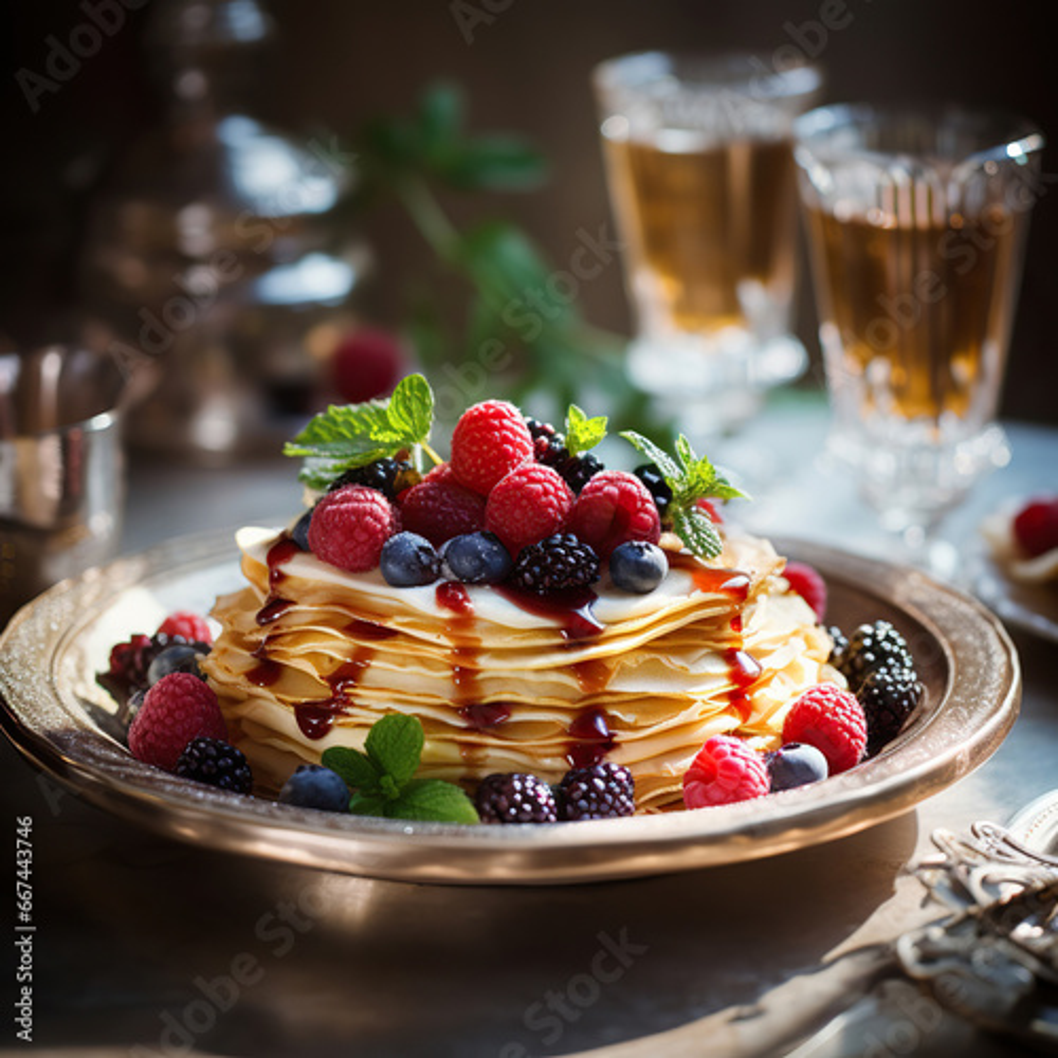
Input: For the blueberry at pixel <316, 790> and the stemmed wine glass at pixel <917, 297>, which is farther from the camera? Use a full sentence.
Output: Out of the blueberry at pixel <316, 790> and the stemmed wine glass at pixel <917, 297>, the one further from the camera is the stemmed wine glass.
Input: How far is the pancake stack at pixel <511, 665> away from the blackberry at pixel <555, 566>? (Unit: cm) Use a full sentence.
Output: The estimated distance from the blackberry at pixel <555, 566> to the pancake stack at pixel <511, 665> is 2.5 cm.
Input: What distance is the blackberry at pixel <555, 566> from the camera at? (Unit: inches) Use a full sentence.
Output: Seen from the camera, the blackberry at pixel <555, 566> lies at a depth of 20.4 in.
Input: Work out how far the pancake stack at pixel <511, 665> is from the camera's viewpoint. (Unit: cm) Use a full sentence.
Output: From the lens, the pancake stack at pixel <511, 665> is about 51.7 cm away.
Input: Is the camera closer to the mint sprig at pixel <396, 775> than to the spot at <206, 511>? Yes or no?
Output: yes
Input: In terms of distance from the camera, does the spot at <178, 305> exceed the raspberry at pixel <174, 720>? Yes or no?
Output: yes
